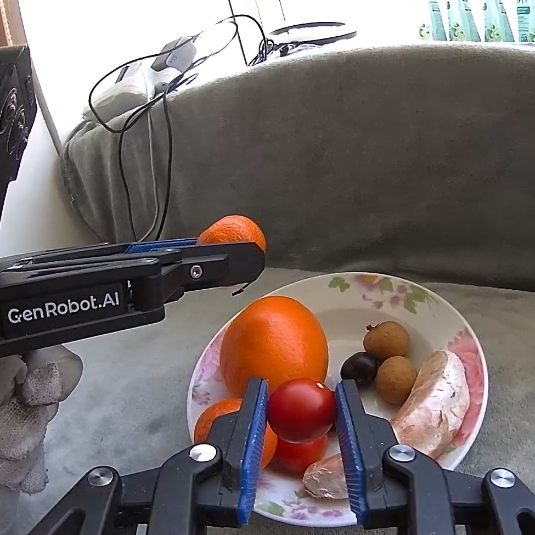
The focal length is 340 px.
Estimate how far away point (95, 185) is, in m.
0.397
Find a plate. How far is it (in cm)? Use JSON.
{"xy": [345, 302], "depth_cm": 24.9}
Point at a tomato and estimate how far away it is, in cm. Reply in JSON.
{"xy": [299, 406], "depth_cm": 11.1}
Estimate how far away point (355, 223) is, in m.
0.297
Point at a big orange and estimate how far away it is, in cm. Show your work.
Location: (275, 339)
Endpoints: (220, 355), (324, 332)
Size in the image = √((324 - 220)² + (355 - 332)²) = 107 px
Actual size ≈ 6.0 cm
Distance from the camera = focal length · actual size / size in the image = 340 · 6.0 / 107 = 19.1 cm
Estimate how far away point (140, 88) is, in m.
0.325
